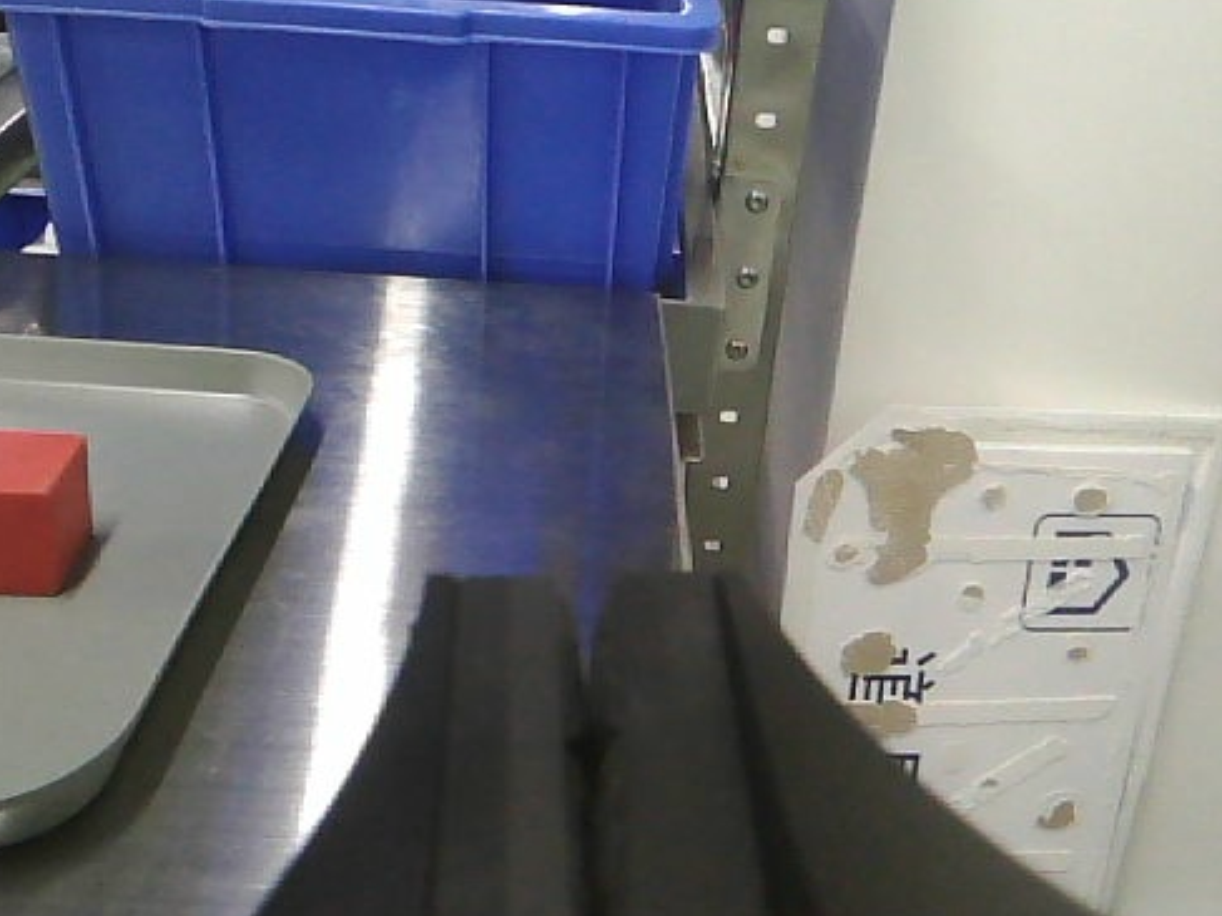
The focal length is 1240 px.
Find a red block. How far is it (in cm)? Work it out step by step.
Location: (3, 510)
Edge pixels: (5, 430), (5, 593)
Size in the image = 593 - 430 = 163 px
True size ~ 4.8 cm
Depth = focal length * true size / size in the image = 1240 * 4.8 / 163 = 36.5 cm
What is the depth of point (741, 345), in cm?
78.5
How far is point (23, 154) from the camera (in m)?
0.797
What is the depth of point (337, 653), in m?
0.349
